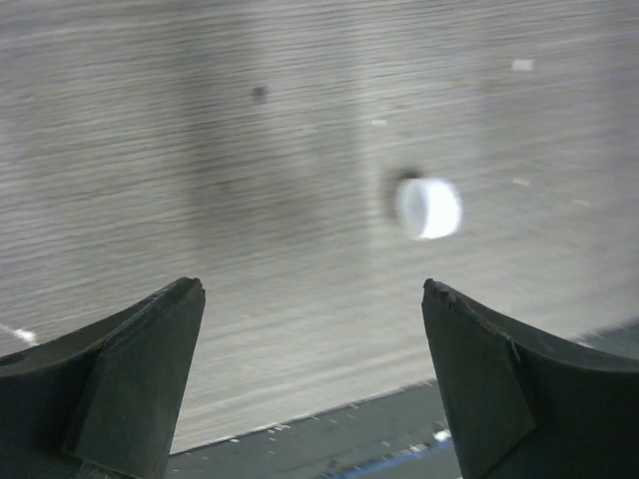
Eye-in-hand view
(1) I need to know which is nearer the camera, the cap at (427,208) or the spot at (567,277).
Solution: The cap at (427,208).
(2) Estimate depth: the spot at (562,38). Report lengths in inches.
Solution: 7.8 in.
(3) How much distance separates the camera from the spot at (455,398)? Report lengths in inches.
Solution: 4.5 in.
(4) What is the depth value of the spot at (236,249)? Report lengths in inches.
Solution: 7.7 in.
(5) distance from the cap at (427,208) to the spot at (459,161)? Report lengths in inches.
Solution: 1.4 in.
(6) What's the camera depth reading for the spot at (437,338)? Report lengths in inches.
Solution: 5.2 in.
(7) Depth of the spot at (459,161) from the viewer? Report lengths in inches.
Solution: 8.2 in.
